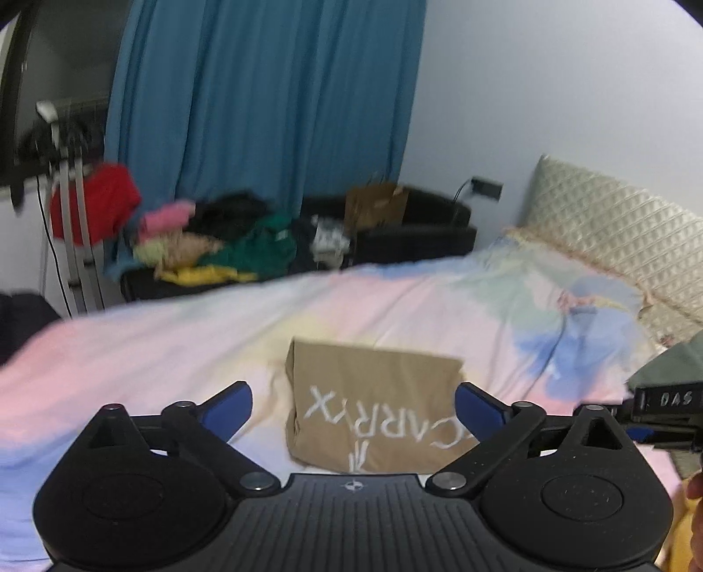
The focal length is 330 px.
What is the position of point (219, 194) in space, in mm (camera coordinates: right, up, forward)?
(-648, 534, 1446)

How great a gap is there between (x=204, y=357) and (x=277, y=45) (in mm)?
1616

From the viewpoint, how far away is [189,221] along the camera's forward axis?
1.198m

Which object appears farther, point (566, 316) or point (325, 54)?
point (325, 54)

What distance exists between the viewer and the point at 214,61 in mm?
1116

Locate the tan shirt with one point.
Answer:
(374, 409)

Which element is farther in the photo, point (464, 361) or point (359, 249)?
point (359, 249)

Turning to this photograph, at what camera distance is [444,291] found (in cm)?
75.0

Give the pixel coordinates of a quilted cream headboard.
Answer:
(615, 229)

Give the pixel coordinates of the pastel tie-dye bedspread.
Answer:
(176, 348)

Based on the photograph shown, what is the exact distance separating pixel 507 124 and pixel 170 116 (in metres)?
1.564

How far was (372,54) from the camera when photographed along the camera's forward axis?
159.4cm

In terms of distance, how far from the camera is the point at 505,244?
115.4 centimetres

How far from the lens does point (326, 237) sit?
4.868 feet

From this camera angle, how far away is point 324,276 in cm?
76.8

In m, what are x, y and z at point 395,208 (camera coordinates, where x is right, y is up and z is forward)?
(0.230, 0.516, 1.724)

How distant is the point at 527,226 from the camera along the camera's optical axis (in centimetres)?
129.9

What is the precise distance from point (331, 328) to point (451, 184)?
4.522 feet

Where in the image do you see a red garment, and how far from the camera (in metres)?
(97, 203), 0.852 metres

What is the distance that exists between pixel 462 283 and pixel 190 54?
1.500 meters

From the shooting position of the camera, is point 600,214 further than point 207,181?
No
